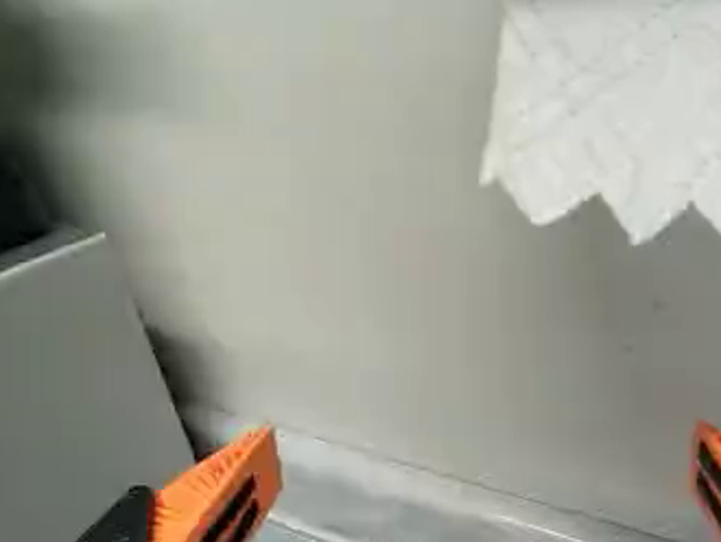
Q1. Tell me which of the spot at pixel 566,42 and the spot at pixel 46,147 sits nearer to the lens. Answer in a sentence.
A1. It's the spot at pixel 566,42.

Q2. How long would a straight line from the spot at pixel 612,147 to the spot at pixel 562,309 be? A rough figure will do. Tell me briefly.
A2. approx 244 millimeters

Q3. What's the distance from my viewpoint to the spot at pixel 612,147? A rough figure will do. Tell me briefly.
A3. Somewhere near 98 millimeters.

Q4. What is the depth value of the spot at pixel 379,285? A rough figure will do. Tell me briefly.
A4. 397 millimeters or so.

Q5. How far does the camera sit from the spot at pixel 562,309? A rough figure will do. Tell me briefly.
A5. Somewhere near 322 millimeters.

